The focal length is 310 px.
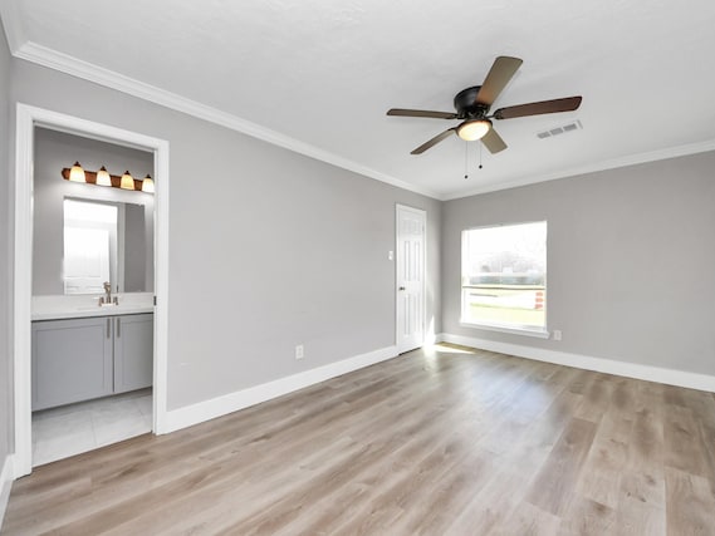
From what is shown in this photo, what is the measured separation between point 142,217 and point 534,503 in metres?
4.35

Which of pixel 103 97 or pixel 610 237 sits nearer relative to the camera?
pixel 103 97

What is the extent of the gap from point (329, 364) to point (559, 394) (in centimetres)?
248

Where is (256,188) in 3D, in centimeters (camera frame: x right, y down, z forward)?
(-95, -76, 304)

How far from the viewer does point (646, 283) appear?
11.5ft

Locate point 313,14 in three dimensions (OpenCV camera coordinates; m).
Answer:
(-0.23, -1.38, 1.70)

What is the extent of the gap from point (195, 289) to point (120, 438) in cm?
121

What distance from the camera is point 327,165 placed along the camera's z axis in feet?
12.1

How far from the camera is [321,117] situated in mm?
2825

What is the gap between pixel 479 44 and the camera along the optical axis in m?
1.85

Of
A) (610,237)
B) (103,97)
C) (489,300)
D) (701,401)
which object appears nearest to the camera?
(103,97)

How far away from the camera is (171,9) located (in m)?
1.71

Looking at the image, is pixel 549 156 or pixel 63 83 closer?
pixel 63 83

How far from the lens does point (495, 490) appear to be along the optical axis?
5.80 feet

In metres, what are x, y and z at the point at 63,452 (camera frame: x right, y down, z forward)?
(-2.02, 1.28, 2.25)

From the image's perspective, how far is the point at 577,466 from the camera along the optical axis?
1.96 metres

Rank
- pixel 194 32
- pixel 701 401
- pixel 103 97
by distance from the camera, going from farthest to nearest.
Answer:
1. pixel 701 401
2. pixel 103 97
3. pixel 194 32

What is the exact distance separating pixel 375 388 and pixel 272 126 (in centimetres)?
286

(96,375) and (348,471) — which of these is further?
(96,375)

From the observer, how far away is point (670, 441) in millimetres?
2214

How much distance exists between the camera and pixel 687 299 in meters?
3.25

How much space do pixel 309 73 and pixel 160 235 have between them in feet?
5.42

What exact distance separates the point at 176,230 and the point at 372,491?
233 cm
